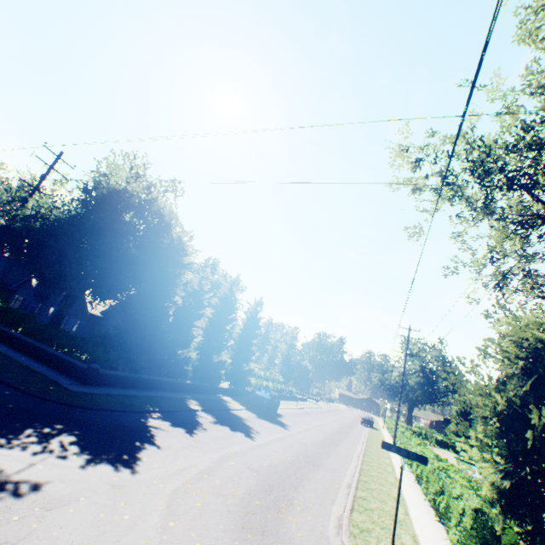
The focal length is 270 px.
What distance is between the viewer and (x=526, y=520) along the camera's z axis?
505 cm

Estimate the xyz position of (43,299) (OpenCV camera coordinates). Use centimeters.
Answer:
(-2719, 318, 3228)

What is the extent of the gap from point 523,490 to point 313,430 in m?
19.8

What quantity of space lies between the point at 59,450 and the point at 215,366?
17.4 metres

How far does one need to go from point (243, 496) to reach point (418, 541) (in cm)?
540

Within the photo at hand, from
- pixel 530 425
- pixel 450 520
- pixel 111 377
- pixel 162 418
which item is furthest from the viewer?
pixel 111 377

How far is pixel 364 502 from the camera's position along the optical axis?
9.62m

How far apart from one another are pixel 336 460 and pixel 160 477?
37.6 feet

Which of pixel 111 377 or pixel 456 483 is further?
pixel 111 377

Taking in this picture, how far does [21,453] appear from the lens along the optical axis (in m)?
5.99

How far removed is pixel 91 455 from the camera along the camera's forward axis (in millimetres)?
6898

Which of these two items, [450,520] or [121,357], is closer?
[450,520]

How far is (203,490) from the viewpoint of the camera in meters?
6.97

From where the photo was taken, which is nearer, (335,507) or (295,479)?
(335,507)

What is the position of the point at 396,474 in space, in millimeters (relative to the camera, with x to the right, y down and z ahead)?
(7136, 11649, 15695)

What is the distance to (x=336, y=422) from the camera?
112ft

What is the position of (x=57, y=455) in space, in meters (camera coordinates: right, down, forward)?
(-5.04, 4.28, 6.39)

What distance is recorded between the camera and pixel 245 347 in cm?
3012

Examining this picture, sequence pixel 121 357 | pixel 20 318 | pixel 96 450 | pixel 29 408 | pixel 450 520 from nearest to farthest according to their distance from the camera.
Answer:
pixel 96 450, pixel 29 408, pixel 450 520, pixel 121 357, pixel 20 318

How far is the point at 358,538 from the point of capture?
696cm

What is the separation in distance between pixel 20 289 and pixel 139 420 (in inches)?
1348

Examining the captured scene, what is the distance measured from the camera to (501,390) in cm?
569

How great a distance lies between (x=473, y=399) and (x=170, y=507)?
7.13 m
